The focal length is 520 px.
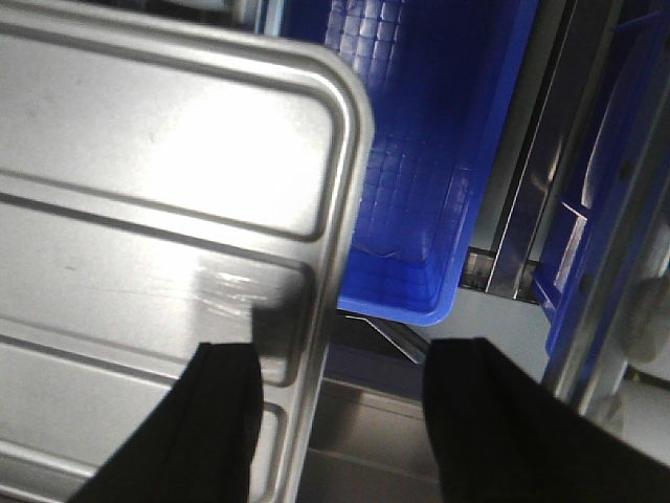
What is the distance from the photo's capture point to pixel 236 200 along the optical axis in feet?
0.395

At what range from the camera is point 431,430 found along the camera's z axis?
100mm

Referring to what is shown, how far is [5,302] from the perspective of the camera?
13.8cm

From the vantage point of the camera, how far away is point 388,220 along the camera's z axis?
0.676 meters

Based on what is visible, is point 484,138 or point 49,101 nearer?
point 49,101

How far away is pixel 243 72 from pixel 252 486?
108 millimetres

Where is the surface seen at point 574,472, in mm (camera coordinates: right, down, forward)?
(31, 31, 68)

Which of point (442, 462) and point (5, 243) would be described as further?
point (5, 243)

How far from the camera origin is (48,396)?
5.73 inches

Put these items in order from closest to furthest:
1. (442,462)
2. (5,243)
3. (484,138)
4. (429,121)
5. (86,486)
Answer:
(86,486), (442,462), (5,243), (484,138), (429,121)

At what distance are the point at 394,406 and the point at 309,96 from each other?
0.146 metres

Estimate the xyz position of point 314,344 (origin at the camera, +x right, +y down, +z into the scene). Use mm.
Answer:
(-5, 28, 130)

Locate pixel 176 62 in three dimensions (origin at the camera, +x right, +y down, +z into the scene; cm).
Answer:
(-3.4, -3.7, 11.2)

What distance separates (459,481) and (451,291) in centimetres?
44.1

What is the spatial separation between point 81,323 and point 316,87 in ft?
0.289

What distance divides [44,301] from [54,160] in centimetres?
3.9

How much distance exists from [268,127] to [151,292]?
5.3 cm

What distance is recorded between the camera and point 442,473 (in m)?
0.094

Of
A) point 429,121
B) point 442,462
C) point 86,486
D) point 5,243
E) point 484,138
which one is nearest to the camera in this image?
point 86,486

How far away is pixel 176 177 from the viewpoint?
12.1 cm

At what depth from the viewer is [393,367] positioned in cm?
22.9

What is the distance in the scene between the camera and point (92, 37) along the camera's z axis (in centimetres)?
11.2

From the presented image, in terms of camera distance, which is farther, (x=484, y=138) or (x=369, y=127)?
(x=484, y=138)
